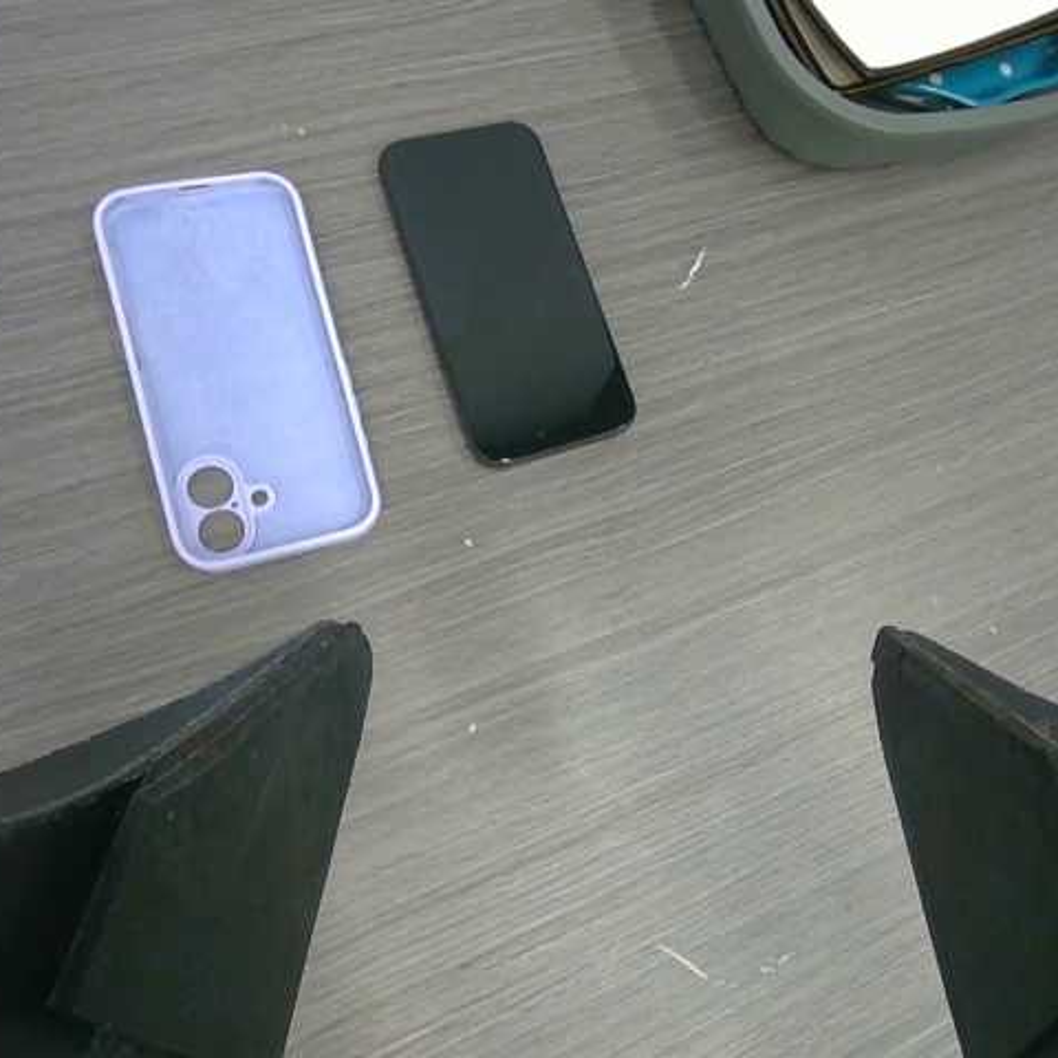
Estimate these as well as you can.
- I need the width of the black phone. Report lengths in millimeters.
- ~71 millimetres.
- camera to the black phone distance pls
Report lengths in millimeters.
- ~361 millimetres.
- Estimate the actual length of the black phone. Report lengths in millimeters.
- ~146 millimetres.
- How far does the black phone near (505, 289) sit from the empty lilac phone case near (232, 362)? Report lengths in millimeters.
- ~111 millimetres.
